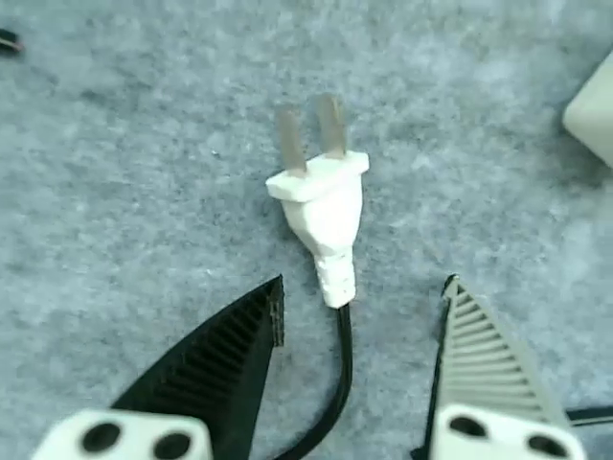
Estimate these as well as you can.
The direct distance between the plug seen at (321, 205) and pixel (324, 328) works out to 4.7 centimetres.
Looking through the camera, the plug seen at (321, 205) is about 10.0 centimetres away.
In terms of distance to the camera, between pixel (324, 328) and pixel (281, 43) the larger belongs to pixel (324, 328).
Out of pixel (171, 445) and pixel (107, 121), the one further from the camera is pixel (107, 121).
